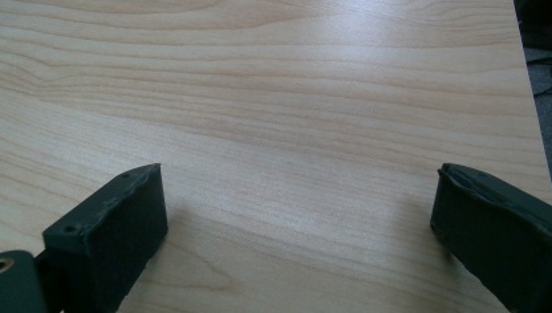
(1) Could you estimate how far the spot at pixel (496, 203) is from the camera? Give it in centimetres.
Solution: About 6.6 centimetres.
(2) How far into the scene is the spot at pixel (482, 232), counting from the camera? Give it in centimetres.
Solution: About 6.9 centimetres.
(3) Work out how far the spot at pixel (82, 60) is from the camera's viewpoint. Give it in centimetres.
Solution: About 13.6 centimetres.
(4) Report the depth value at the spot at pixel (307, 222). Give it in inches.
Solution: About 3.9 inches.
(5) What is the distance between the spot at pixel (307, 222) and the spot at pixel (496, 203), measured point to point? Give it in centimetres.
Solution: About 5.4 centimetres.
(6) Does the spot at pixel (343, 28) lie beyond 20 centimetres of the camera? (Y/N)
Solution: N.
